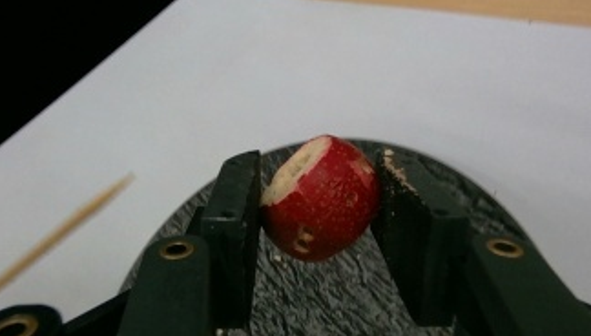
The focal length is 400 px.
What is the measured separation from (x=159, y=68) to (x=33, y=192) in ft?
0.543

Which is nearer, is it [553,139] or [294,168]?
[294,168]

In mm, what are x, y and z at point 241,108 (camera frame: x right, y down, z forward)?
(-43, -48, 318)

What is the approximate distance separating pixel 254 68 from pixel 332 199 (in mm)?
280

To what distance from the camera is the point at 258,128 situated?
29.7 cm

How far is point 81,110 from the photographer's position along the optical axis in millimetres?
409

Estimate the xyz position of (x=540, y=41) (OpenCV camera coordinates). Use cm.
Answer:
(15.8, -8.2, 25.2)

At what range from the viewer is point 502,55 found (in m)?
0.256

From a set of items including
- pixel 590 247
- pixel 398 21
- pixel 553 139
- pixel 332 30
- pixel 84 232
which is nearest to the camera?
pixel 590 247

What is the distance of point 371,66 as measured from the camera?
0.295 metres

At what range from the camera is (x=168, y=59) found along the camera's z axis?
41.3 centimetres

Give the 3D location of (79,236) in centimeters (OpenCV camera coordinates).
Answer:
(-16.0, 5.1, 29.3)

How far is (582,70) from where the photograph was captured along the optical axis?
229 millimetres

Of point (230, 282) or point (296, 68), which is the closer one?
point (230, 282)

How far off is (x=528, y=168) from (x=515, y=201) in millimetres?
22

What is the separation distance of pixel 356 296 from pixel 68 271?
0.207m

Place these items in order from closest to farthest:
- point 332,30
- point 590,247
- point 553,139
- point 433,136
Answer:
point 590,247
point 553,139
point 433,136
point 332,30

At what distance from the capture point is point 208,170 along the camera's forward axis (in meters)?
0.288

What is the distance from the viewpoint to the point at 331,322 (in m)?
0.184

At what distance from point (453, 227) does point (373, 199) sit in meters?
0.023

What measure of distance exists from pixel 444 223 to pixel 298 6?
35.8cm

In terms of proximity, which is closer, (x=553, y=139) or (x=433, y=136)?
(x=553, y=139)

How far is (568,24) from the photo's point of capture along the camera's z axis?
0.270m
